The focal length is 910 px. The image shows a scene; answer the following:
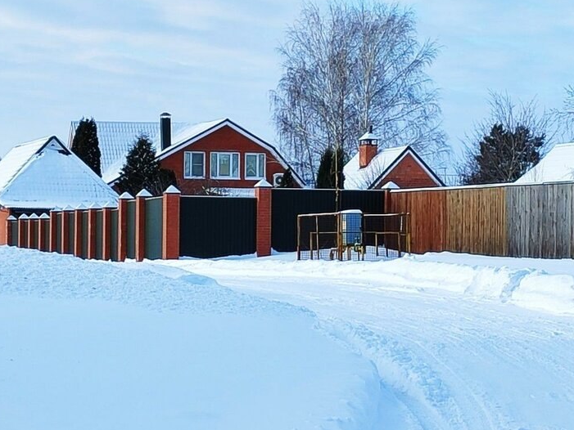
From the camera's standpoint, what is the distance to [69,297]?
1136cm

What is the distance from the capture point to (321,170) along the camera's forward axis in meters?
42.1

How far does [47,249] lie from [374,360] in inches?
1096

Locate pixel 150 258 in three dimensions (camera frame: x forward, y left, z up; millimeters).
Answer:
(29573, 4433, -1420)

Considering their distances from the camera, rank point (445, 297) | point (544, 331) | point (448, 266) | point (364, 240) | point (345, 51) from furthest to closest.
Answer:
point (345, 51), point (364, 240), point (448, 266), point (445, 297), point (544, 331)

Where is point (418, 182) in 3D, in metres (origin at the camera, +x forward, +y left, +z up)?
(45.65, -6.64, 1.63)

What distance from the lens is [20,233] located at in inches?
1501

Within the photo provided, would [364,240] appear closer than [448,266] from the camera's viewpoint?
No

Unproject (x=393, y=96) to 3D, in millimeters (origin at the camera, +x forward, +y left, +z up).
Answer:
(45069, -5295, 5926)

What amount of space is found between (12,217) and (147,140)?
34.4 feet

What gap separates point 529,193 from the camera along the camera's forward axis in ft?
78.8

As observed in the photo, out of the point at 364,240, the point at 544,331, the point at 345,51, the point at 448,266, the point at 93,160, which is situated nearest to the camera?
the point at 544,331

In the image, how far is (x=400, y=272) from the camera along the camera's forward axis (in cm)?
2094

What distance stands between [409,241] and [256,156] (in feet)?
74.1

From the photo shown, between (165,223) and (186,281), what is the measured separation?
43.1 ft

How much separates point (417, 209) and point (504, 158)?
21.0 meters

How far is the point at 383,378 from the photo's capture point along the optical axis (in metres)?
8.82

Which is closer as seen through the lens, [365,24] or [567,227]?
[567,227]

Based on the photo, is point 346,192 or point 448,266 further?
point 346,192

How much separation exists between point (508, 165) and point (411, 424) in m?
41.8

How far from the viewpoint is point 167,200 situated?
2849cm

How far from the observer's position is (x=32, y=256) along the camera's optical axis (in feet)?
48.3

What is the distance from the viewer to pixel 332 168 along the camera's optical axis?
138 feet
